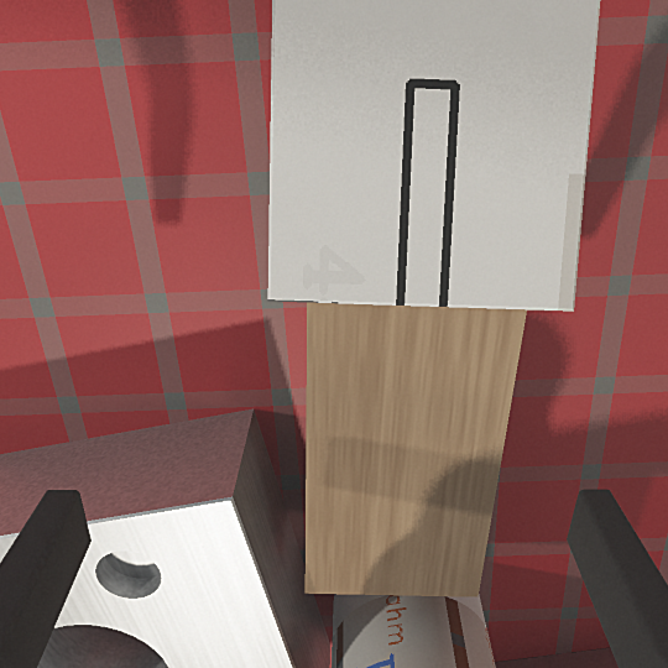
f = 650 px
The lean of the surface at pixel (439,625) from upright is 0 degrees.
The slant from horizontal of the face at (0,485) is 90 degrees.
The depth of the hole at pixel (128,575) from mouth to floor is 0.2 inches.
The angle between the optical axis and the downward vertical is 26 degrees.
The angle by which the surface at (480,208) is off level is 18 degrees.
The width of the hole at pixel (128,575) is 0.6 inches.
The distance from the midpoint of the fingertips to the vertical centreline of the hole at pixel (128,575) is 2.2 inches.
